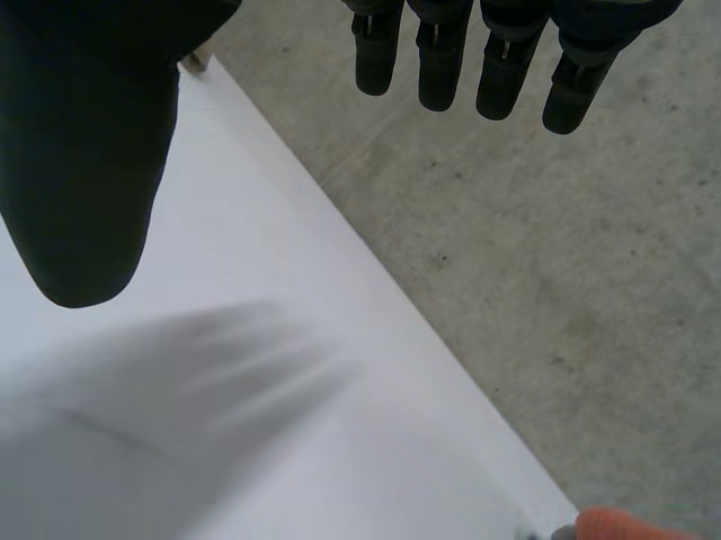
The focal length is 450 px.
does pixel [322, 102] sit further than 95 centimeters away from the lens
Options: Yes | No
No
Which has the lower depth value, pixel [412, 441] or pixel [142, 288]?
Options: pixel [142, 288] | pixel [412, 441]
pixel [142, 288]
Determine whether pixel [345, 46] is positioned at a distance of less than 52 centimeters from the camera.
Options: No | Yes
No
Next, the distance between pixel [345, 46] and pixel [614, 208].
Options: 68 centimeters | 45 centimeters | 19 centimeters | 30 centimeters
45 centimeters
